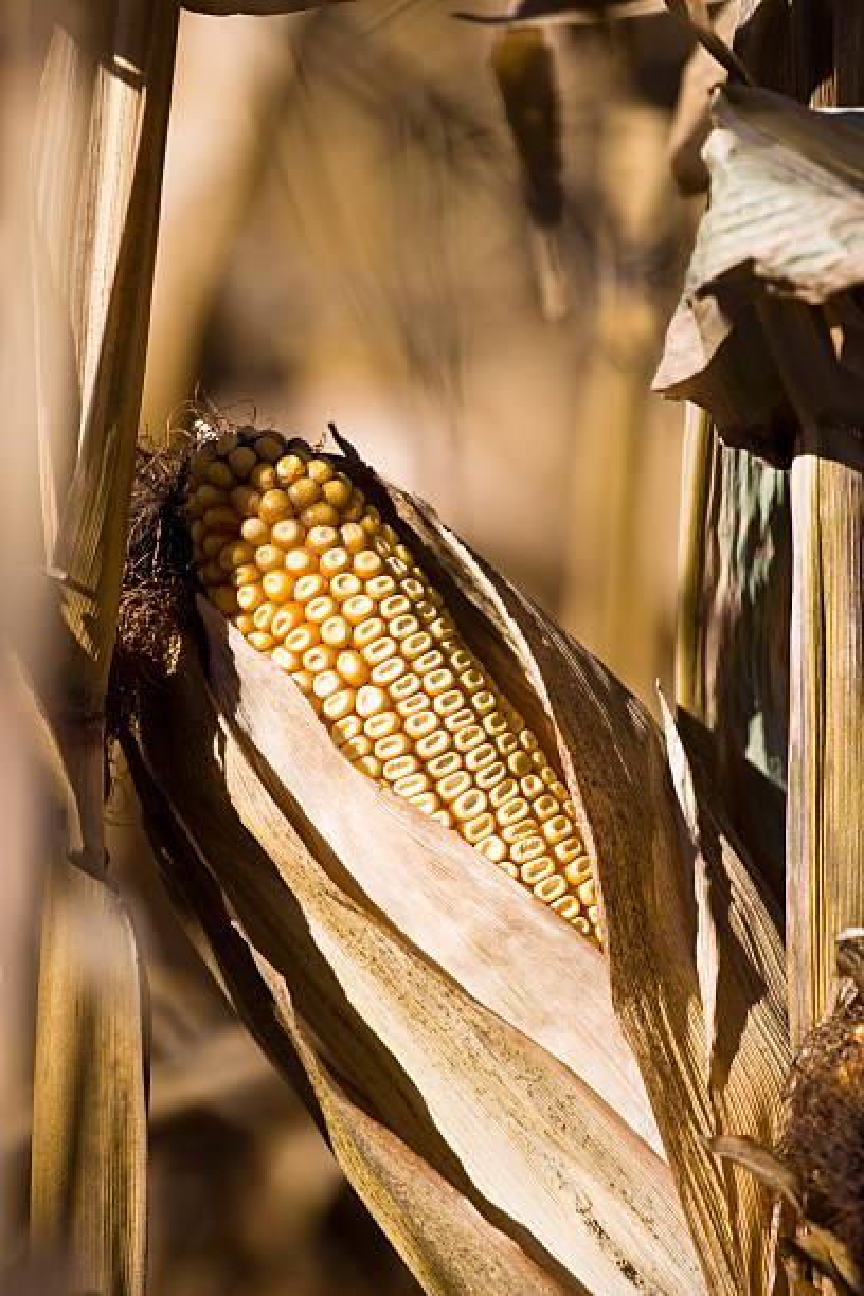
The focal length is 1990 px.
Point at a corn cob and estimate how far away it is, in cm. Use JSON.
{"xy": [378, 657], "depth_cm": 44.3}
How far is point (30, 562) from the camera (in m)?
0.404
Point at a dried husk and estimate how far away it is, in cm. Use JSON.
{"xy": [490, 958], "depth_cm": 42.9}
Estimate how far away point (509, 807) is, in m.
0.448
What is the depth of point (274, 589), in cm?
44.1
